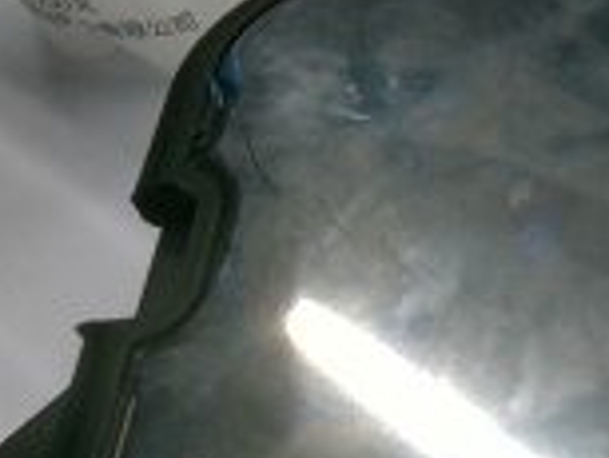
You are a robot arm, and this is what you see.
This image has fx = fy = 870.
### need distance point <113, 153> to point <57, 312>
1: 13cm
2: 8cm
3: 4cm
3

### Estimate depth: point <137, 41>.
1: 58cm
2: 21cm
3: 35cm
2

### Taking depth into account, what's the distance between point <85, 288> and point <137, 41>?
1: 6cm
2: 10cm
3: 2cm
4: 3cm
1

### Depth estimate for point <113, 153>, please.
1: 22cm
2: 89cm
3: 44cm
4: 180cm
1

### More than 39cm between the camera and point <85, 288>?
1: No
2: Yes
1

### How far is point <133, 9> from point <53, 376>?
1: 4cm
2: 8cm
2

